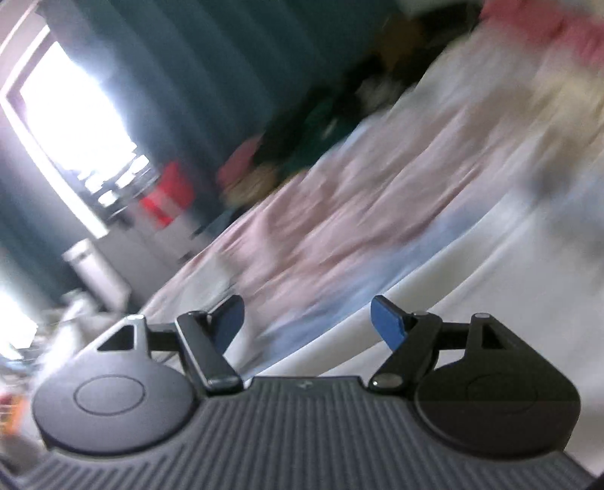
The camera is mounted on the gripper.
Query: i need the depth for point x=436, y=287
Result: Depth: 20.4 centimeters.
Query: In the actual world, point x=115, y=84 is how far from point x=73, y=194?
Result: roughly 86.8 centimeters
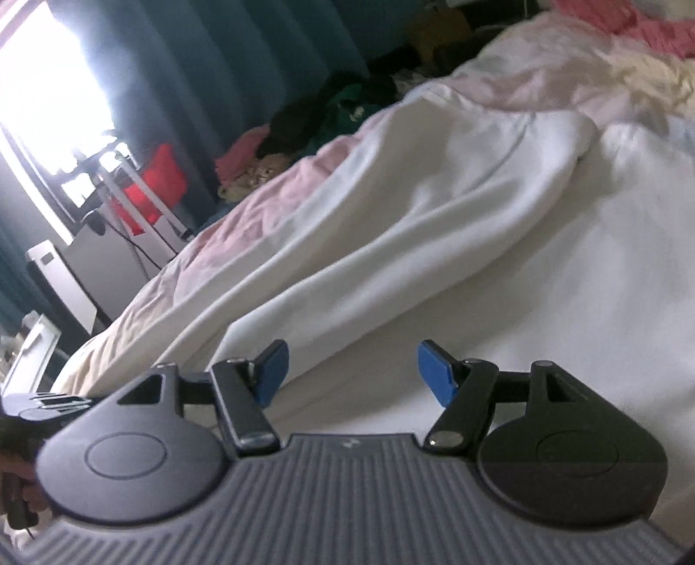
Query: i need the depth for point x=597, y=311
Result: Depth: 13.4 centimeters.
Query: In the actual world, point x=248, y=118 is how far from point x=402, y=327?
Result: roughly 130.4 centimeters
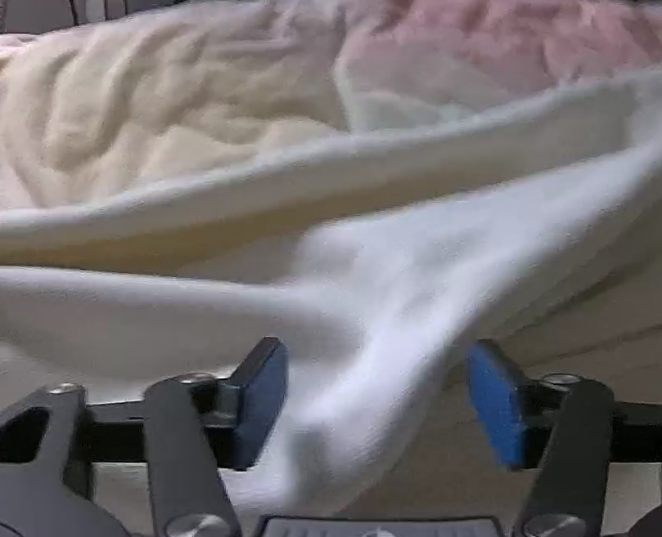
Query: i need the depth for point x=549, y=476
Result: Depth: 7.2 centimeters.
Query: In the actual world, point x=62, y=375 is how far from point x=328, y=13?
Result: roughly 32.5 centimeters
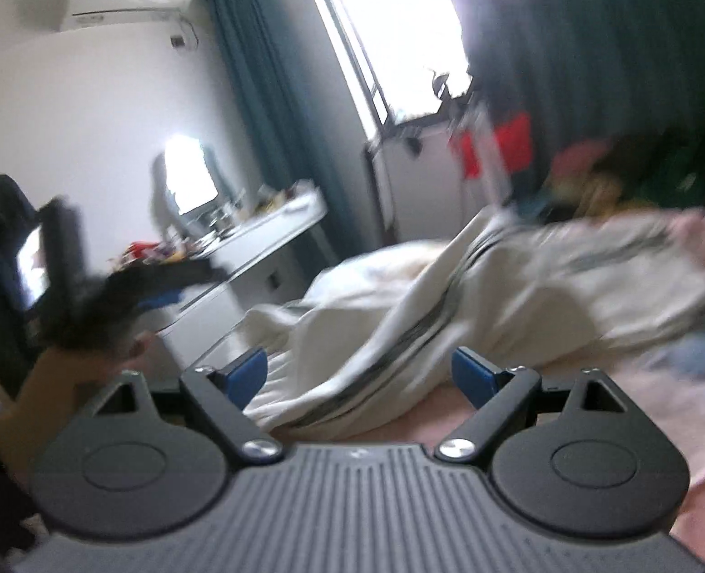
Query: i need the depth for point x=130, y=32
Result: Depth: 125.0 centimeters.
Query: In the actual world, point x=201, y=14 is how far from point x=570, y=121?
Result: roughly 250.3 centimeters
